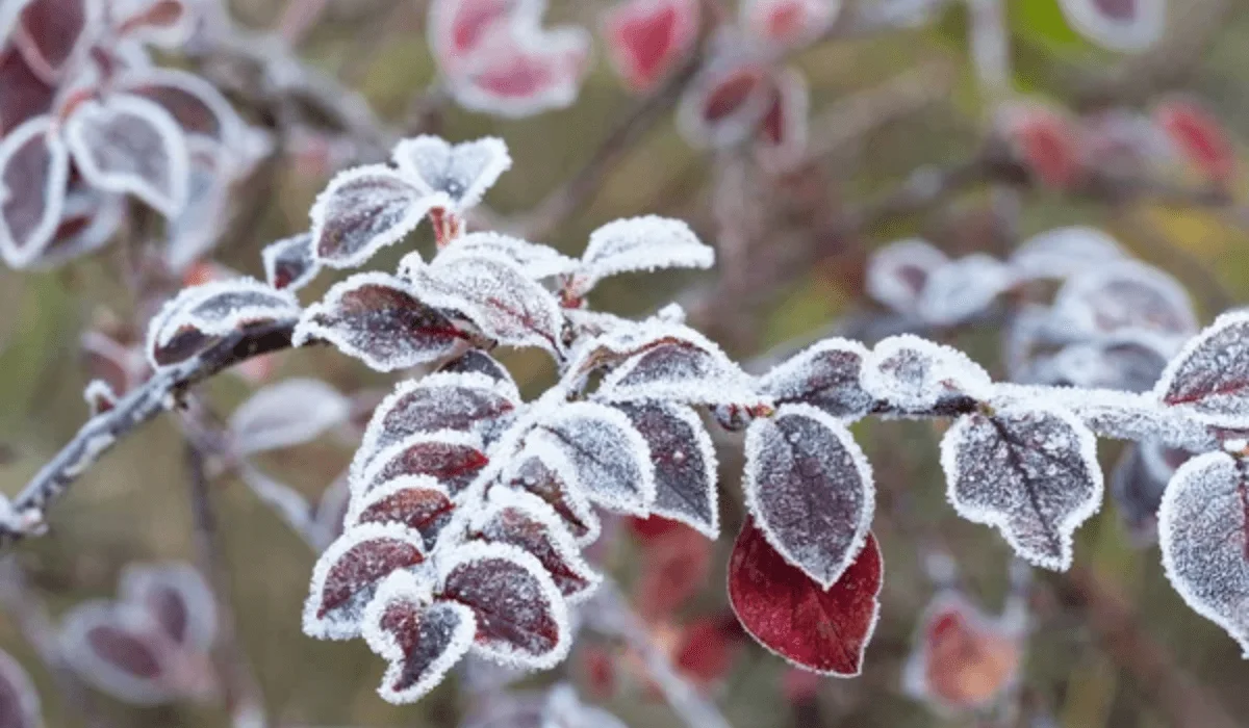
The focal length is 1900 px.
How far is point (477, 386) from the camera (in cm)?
22.2
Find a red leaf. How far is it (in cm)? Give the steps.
Location: (806, 604)
Edges: (729, 570), (870, 635)
Apparent span = √((870 − 729)² + (635 − 570)²) = 155 px
Physical span ≈ 1.9 cm
Distance from the camera = focal length × physical span / apparent span = 1900 × 1.9 / 155 = 23.3 cm
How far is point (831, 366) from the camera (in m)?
0.226
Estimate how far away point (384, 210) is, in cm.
23.8
